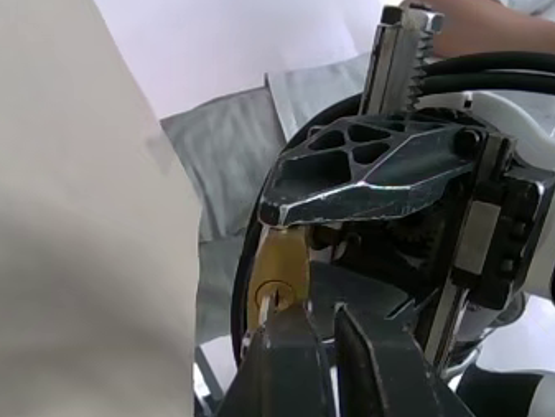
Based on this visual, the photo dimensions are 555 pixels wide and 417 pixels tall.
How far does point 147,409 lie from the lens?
11.68 inches

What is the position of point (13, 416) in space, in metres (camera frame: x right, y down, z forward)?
(-0.083, 0.065, 0.196)

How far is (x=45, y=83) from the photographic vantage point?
386 mm

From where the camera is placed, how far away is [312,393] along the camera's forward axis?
0.07 m

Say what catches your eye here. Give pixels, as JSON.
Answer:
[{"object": "person", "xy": [529, 4]}]

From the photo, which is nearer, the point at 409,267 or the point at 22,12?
the point at 409,267

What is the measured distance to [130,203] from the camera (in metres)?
0.44

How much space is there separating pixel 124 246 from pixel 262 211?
11.30 inches

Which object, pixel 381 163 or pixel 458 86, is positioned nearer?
pixel 381 163

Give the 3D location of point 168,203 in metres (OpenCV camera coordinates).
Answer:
(-0.094, -0.004, 0.567)

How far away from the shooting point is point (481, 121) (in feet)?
0.59

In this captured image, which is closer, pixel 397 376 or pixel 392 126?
pixel 397 376

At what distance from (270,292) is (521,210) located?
0.08 metres

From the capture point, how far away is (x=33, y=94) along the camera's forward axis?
35.6cm

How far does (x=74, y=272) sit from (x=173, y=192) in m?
0.32

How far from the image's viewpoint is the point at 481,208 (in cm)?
16.8

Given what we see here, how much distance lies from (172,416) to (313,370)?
270 mm

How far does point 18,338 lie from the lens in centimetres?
22.2
